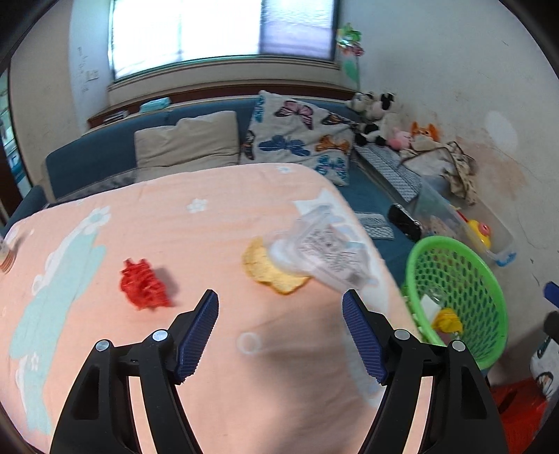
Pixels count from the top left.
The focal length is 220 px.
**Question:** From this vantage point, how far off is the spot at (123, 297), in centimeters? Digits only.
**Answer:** 23.9

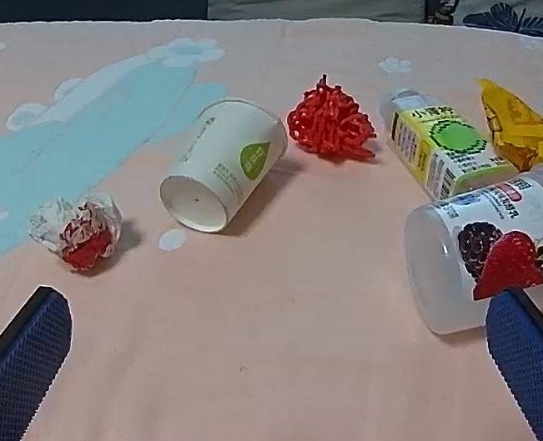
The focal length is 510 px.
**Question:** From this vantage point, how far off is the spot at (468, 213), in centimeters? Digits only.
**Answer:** 25.2

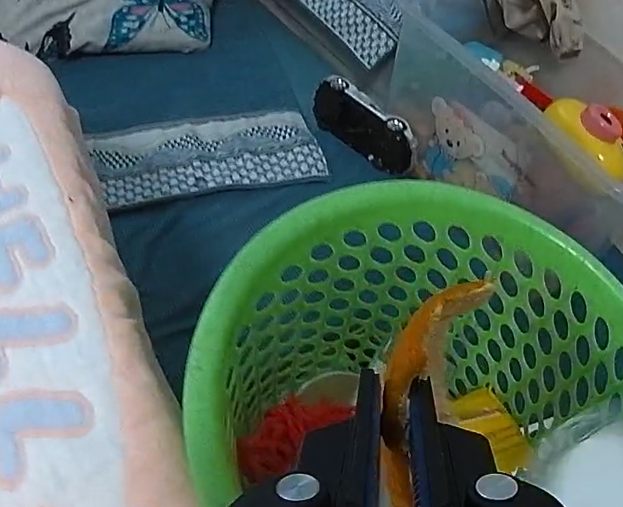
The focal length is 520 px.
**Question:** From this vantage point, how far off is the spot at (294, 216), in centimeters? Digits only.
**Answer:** 26.5

